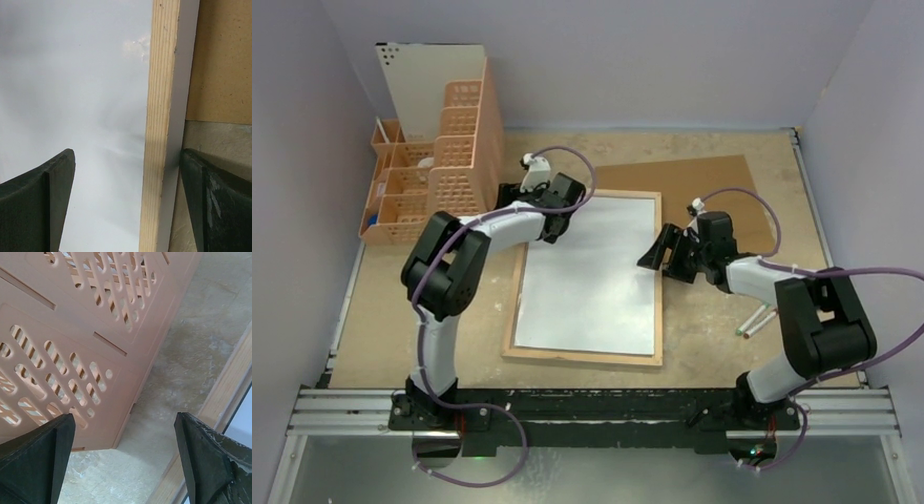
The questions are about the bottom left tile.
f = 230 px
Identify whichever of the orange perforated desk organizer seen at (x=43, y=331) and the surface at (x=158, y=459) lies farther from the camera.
the surface at (x=158, y=459)

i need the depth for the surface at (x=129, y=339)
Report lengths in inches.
6.9 inches

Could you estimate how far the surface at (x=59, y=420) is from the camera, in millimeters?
129 millimeters

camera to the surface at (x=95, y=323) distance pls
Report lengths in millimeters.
144 millimeters

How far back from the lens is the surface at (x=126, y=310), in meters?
0.162 meters

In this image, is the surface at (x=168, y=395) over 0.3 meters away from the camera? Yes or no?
no

